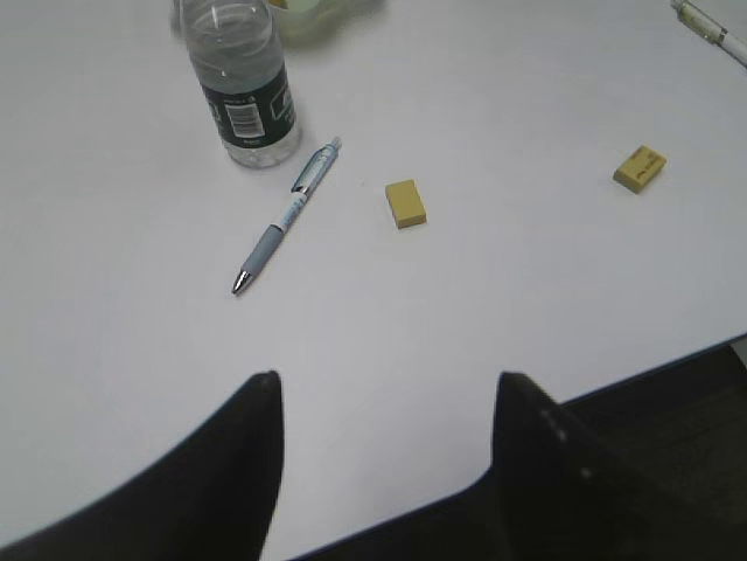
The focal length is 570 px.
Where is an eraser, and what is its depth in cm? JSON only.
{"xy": [644, 164], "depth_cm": 41.2}
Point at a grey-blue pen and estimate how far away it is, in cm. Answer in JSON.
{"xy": [325, 157], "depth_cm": 43.7}
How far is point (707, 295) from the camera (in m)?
0.371
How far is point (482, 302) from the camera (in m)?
0.374
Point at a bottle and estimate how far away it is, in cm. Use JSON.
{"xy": [229, 35], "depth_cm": 35.2}
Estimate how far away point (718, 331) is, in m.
0.358
